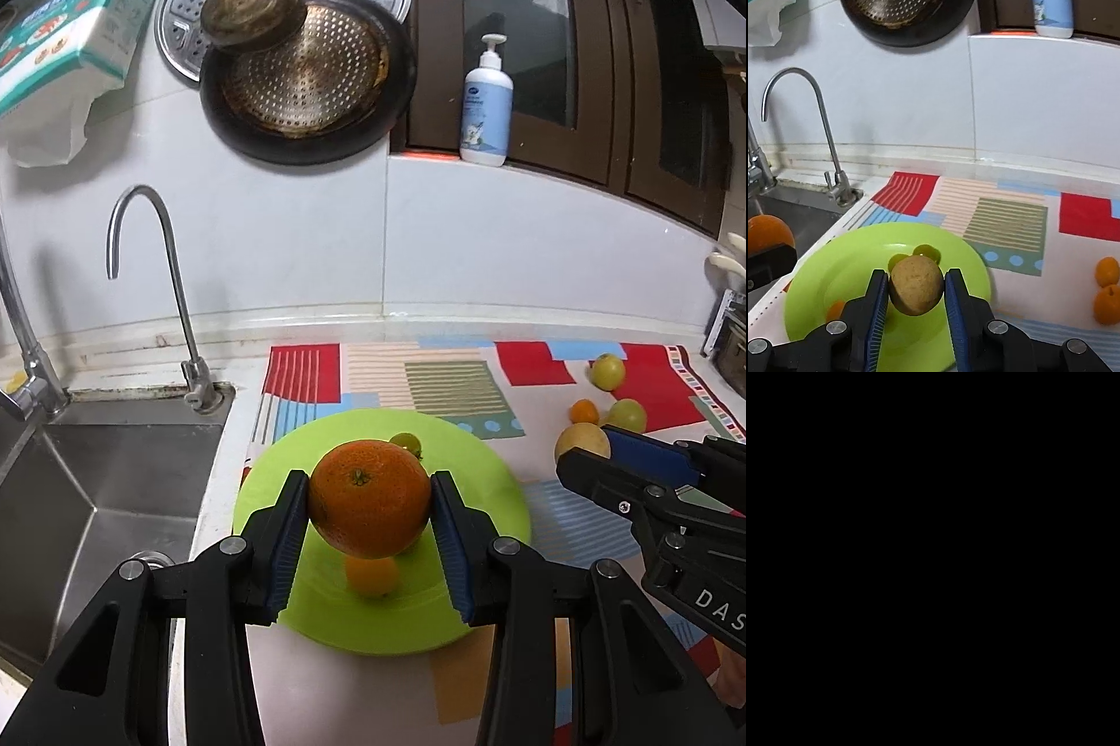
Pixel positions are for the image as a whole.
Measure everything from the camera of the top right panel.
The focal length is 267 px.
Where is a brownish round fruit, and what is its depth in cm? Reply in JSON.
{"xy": [915, 286], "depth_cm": 11.1}
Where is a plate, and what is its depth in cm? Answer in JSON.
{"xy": [964, 253], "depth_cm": 29.4}
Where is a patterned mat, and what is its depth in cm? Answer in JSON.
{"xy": [1085, 210], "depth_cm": 33.8}
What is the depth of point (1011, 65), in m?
0.33
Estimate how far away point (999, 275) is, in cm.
28.2
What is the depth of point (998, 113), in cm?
37.8
